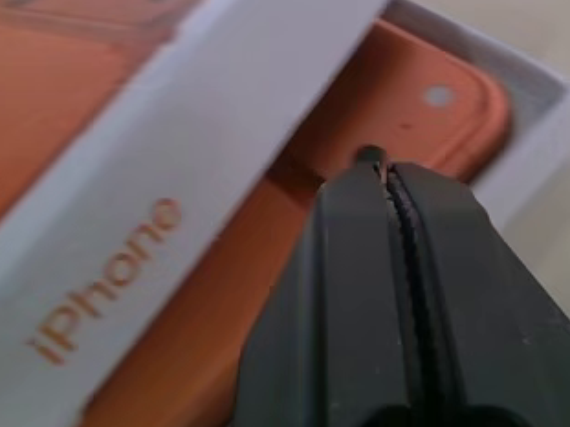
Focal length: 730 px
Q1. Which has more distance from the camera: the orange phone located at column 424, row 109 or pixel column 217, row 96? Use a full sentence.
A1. Checking pixel column 217, row 96 against the orange phone located at column 424, row 109, the farther from the camera turns out to be the orange phone located at column 424, row 109.

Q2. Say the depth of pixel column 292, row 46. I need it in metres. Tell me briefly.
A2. Pixel column 292, row 46 is at a depth of 0.128 m.

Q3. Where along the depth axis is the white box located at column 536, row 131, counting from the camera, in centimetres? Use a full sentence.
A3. In camera coordinates, the white box located at column 536, row 131 has a depth of 14.5 cm.

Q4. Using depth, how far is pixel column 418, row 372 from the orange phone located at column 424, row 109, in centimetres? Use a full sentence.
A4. The 3D distance between pixel column 418, row 372 and the orange phone located at column 424, row 109 comes to 9.0 cm.

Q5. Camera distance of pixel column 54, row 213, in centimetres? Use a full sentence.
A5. The camera is separated from pixel column 54, row 213 by 10.9 cm.

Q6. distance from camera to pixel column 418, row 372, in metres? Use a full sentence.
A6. From the lens, pixel column 418, row 372 is about 0.065 m away.

